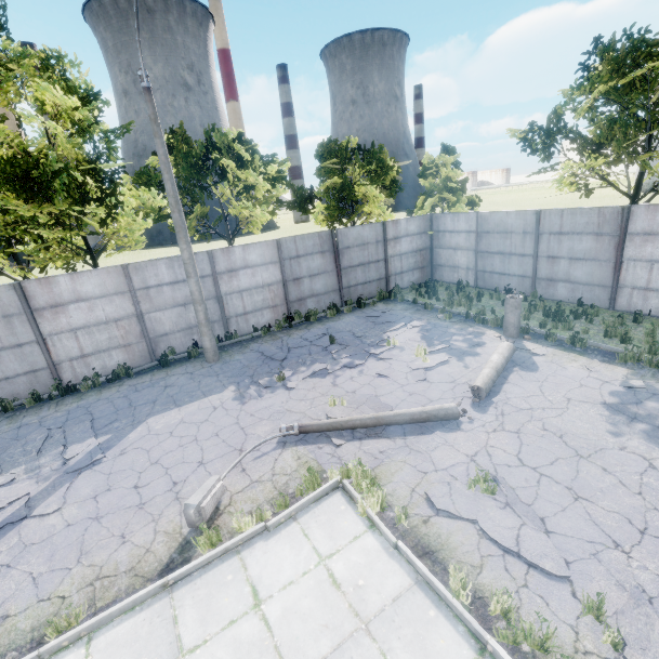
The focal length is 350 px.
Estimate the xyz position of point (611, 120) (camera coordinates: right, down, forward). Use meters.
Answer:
(10.19, -7.55, 12.43)

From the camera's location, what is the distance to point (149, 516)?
6301mm

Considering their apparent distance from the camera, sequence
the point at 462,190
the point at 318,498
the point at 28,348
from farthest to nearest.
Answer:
the point at 462,190 → the point at 28,348 → the point at 318,498

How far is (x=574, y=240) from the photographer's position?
43.7 ft

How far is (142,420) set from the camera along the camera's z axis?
9.36m

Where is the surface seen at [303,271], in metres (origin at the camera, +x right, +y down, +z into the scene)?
(-1.18, -2.67, 15.69)

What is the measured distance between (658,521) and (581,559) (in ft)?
4.97

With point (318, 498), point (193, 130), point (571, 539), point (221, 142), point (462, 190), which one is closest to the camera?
point (571, 539)

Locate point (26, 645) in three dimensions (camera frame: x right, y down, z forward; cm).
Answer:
(-395, 411, 455)

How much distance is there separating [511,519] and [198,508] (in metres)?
4.99

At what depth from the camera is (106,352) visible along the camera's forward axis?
12.2 meters

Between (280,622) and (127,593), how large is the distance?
7.77ft

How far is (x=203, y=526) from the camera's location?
5.57 m

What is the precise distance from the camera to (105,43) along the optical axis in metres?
65.1

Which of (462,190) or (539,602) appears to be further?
(462,190)

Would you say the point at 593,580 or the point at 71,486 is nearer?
the point at 593,580

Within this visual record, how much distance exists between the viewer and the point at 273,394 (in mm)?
9904

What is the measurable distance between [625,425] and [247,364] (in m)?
10.2

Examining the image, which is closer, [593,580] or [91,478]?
[593,580]

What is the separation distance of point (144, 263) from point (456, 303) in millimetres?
12473

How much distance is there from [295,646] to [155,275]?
1156cm

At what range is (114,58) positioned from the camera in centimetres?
6540

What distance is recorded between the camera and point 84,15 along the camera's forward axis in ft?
214
